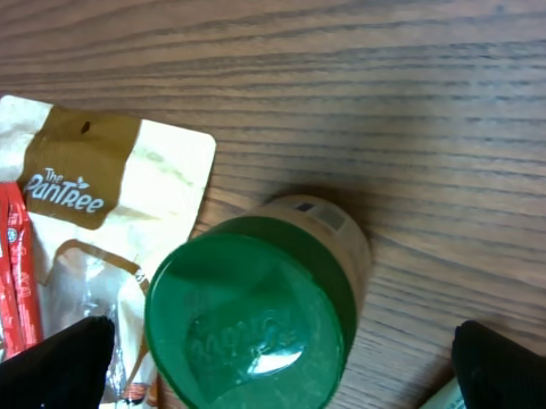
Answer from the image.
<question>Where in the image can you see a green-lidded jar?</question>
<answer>[248, 312]</answer>
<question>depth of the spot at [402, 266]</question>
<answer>About 17.4 cm.</answer>
